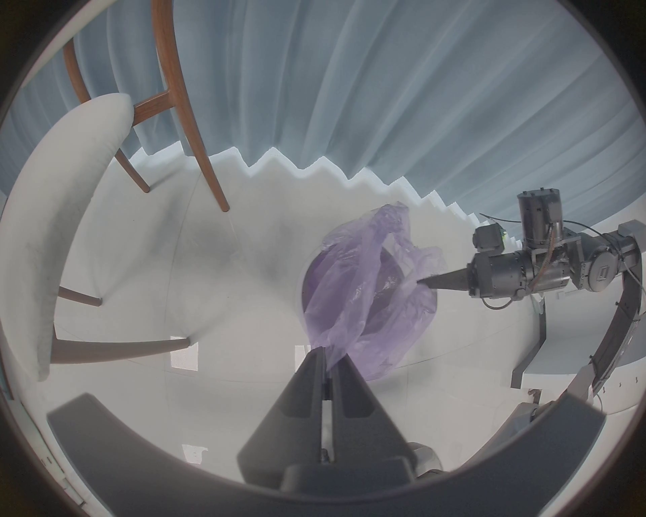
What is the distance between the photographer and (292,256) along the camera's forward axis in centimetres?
54.2

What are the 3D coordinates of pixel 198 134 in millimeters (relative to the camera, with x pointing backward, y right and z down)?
(-249, -241, -242)

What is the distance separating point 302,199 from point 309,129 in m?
0.24

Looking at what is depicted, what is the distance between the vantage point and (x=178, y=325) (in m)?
0.39

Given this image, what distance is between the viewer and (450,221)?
82.0 centimetres

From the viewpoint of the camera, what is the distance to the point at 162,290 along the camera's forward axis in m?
0.40

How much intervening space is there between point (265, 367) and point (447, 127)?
899mm

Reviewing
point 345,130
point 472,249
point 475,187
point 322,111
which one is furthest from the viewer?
point 472,249

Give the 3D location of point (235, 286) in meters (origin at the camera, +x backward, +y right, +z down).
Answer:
(-0.470, -0.250, 0.080)

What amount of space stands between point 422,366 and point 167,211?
1.07 metres

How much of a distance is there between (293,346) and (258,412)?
0.22m

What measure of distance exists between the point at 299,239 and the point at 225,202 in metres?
0.26

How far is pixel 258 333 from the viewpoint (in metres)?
0.45

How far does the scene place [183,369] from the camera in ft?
1.17

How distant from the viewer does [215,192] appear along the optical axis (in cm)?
41.6

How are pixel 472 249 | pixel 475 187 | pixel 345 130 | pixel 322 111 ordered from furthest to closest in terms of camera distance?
pixel 472 249
pixel 475 187
pixel 345 130
pixel 322 111

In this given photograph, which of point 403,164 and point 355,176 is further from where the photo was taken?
point 355,176

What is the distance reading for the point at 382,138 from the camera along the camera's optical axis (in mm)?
525

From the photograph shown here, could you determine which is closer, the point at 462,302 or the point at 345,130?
the point at 345,130

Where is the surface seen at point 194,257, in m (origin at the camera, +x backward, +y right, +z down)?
(-0.455, -0.384, -0.004)

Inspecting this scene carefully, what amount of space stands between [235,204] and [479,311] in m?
1.25

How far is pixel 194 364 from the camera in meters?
0.37

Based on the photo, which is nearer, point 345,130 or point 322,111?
point 322,111
